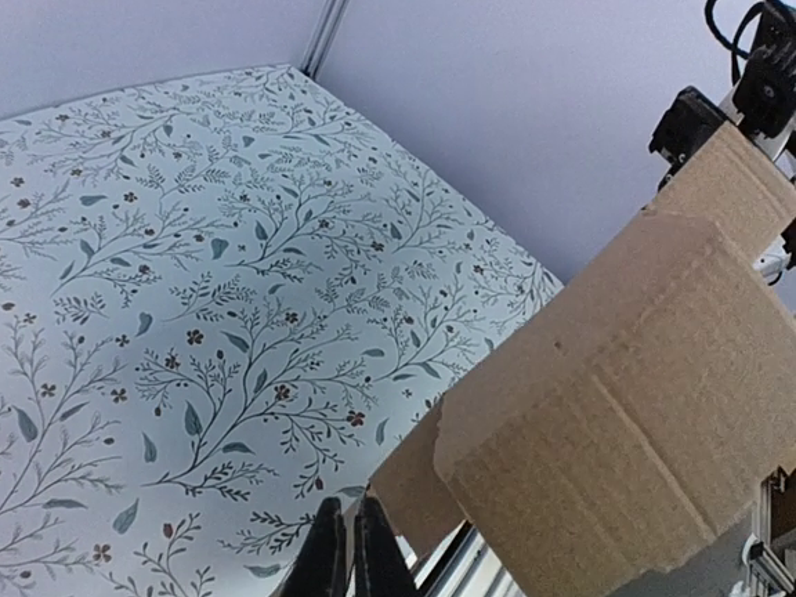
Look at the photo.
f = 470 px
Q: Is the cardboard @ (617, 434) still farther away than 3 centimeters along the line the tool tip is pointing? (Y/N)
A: N
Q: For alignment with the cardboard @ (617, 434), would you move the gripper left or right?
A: That's right.
